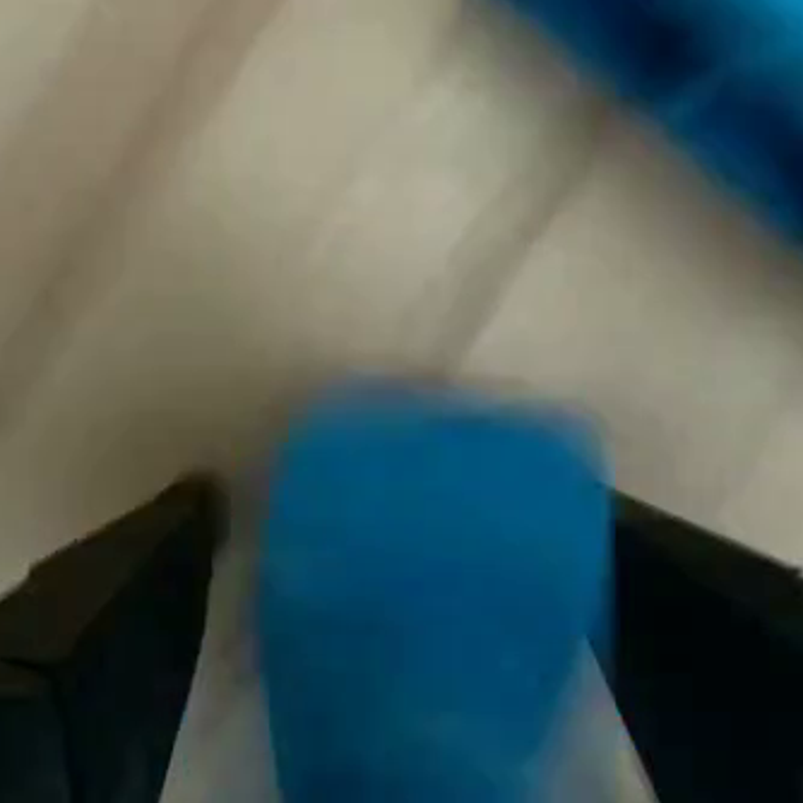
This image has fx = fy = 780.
With respect to the gripper tips, the lateral displacement of the small blue block is 0.003 meters right.
